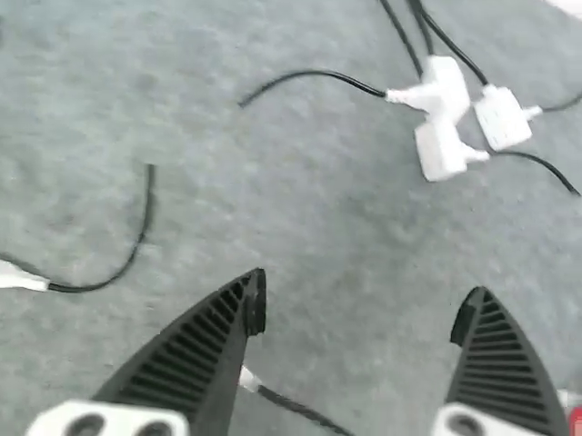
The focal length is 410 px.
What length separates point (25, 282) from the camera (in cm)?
26.5

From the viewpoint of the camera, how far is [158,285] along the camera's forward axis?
0.288 m

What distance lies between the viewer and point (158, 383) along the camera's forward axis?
83 millimetres

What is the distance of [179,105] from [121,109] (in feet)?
0.132

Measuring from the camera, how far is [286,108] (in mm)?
333

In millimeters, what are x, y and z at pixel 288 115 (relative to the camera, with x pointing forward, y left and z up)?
(333, 10, 84)

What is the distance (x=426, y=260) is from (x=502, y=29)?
25.1cm

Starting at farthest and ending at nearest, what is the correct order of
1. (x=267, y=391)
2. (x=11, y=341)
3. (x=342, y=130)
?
(x=342, y=130) → (x=267, y=391) → (x=11, y=341)

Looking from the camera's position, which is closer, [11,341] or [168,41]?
[11,341]

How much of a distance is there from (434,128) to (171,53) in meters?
0.218

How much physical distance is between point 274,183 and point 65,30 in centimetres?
18.4

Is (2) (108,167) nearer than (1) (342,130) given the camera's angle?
Yes

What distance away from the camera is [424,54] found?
380 millimetres

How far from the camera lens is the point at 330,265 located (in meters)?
0.326

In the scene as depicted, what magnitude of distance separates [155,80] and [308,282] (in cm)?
19.0

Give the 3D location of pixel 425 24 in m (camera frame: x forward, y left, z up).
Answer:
(0.384, -0.116, 0.182)

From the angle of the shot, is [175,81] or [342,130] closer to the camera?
[175,81]

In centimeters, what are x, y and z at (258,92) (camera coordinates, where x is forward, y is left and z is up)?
(32.8, 3.3, 10.1)

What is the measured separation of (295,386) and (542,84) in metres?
0.378

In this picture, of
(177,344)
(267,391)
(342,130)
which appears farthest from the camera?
(342,130)

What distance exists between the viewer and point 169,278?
0.953ft

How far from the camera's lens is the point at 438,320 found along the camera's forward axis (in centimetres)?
34.8

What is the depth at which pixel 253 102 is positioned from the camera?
1.068 ft
